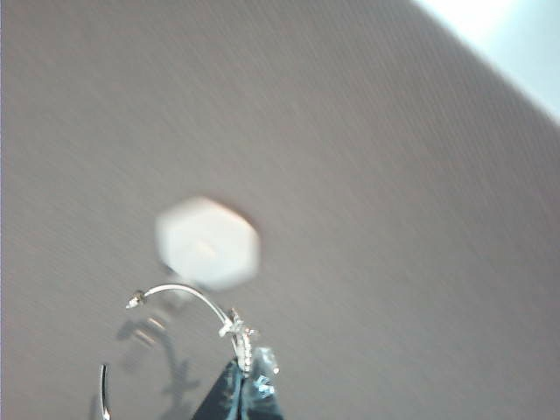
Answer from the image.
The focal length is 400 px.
<question>If I'm looking through this camera, how far away is the spot at (366, 322) in cm?</question>
<answer>14.0 centimetres</answer>
<question>From where the camera stands, is the spot at (68, 374) or the spot at (235, 175) closer?</question>
<answer>The spot at (235, 175)</answer>
<question>What is the depth value of the spot at (98, 181) in cm?</question>
<answer>12.5 centimetres</answer>
<question>What's the camera's distance to the spot at (319, 339) in cm?</question>
<answer>14.4 centimetres</answer>
<question>How far off is the spot at (246, 161) from the spot at (68, 374) in cm?</question>
<answer>11.0 centimetres</answer>
<question>Distance between the spot at (319, 339) and the spot at (98, 181) please
In cm, please.</question>
<answer>9.2 centimetres</answer>
<question>How far off is the spot at (413, 239) from whoever took this picture in cm?</question>
<answer>13.0 centimetres</answer>
<question>Find the depth of the spot at (246, 161). In cm, please.</question>
<answer>12.2 centimetres</answer>
